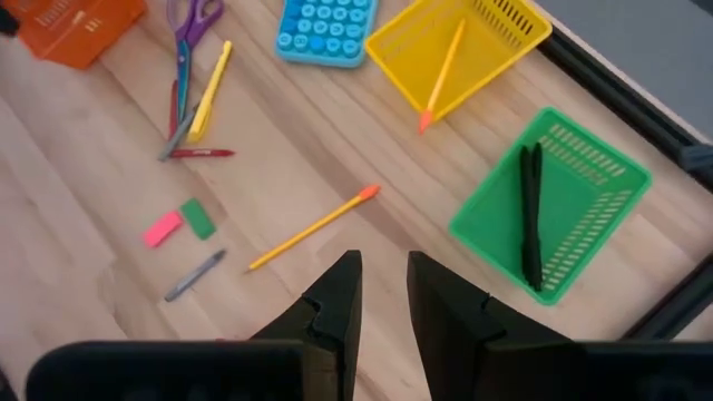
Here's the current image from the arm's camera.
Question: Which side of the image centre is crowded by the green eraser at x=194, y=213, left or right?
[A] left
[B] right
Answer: [A] left

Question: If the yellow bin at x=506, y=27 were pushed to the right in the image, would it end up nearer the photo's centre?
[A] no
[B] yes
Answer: [A] no

